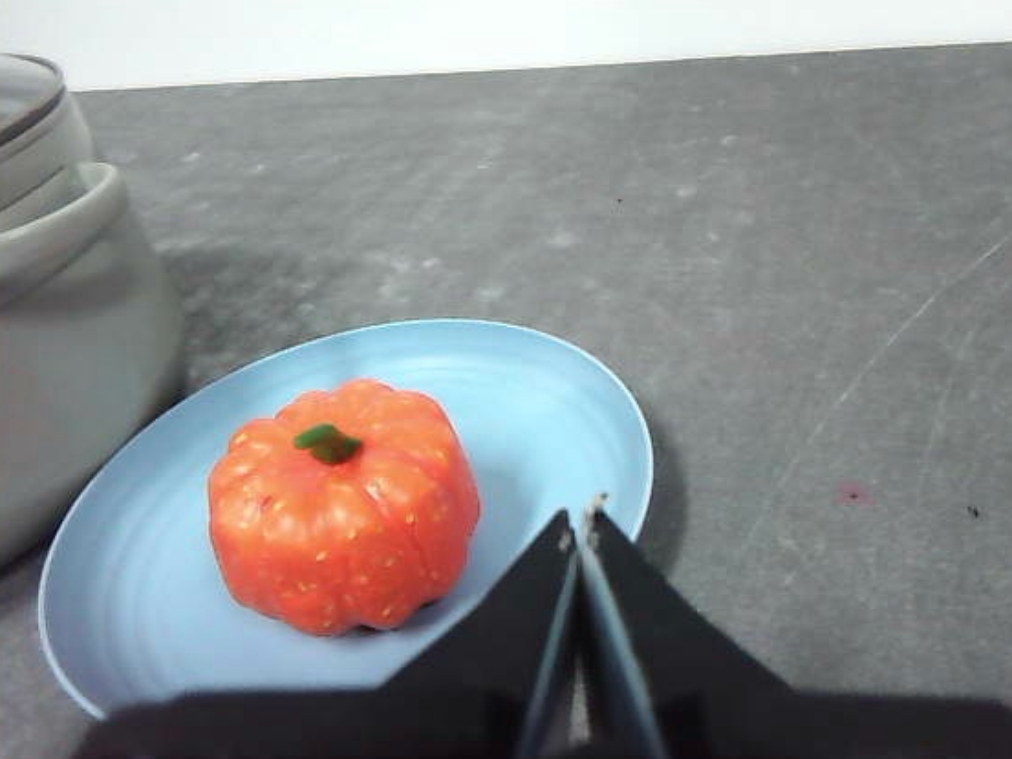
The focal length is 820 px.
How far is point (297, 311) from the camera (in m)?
0.436
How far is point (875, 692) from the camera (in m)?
0.224
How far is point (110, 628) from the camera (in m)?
0.261
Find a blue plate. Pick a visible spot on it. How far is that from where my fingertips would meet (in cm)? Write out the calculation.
Where the fingertips would meet: at (579, 531), depth ≈ 13.4 cm
Blue plate: at (139, 620), depth ≈ 26.7 cm
Forward = object depth − fingertip depth = 26.7 − 13.4 = 13.3 cm
Right of the fingertips ≈ -14.1 cm
Down from the fingertips ≈ 5.4 cm
Straight-line distance = √(forward² + right² + down²) = √(13.3² + (-14.1)² + 5.4²) = 20.1 cm
